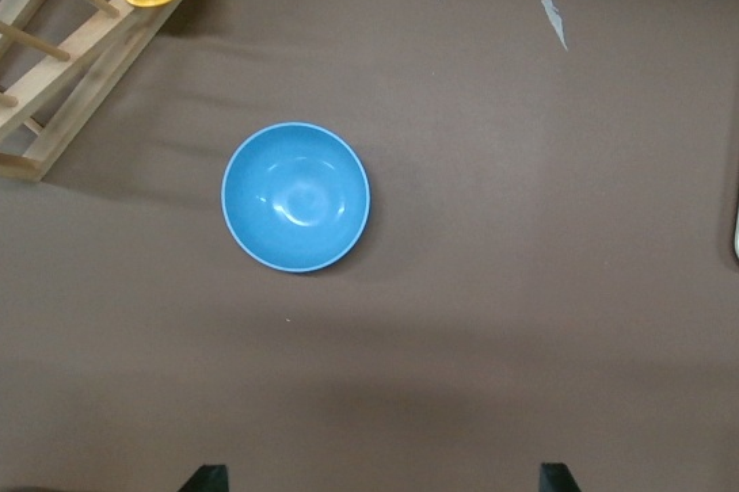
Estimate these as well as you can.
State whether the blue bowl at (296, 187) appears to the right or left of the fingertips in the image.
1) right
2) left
2) left
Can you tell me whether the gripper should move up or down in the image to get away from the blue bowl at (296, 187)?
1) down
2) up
1) down
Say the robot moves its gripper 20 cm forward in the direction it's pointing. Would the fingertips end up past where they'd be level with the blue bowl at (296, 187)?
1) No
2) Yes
1) No
